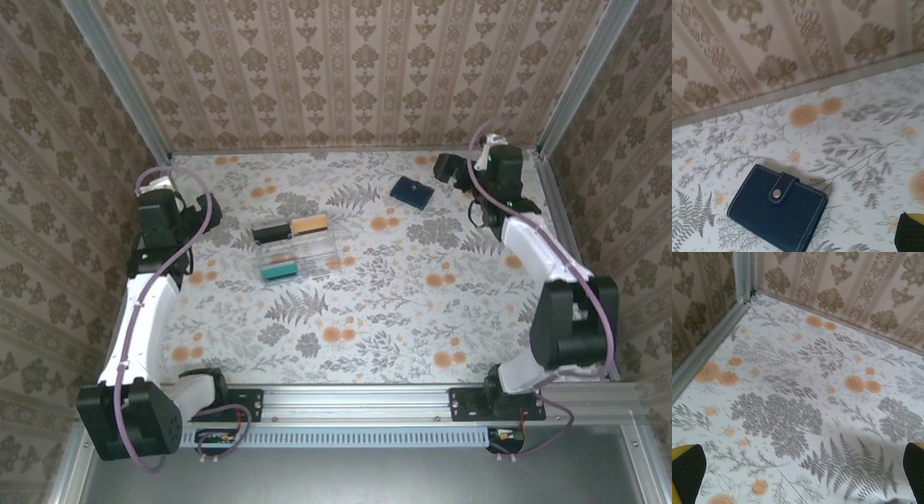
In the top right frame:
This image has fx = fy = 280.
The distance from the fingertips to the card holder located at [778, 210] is 22.8cm.
